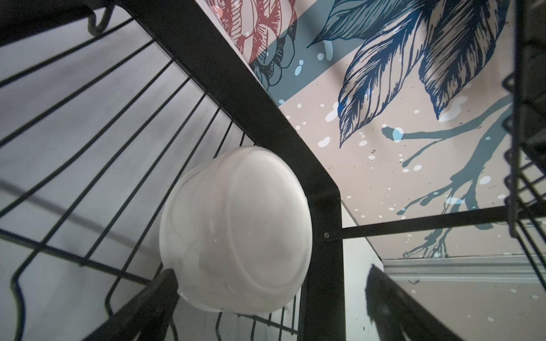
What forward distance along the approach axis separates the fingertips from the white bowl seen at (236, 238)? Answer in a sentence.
Along the tool axis, the white bowl seen at (236, 238) sits beyond the tool tip by 1.4 centimetres.
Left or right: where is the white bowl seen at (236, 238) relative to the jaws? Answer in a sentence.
The side of the gripper that the white bowl seen at (236, 238) is on is the left.
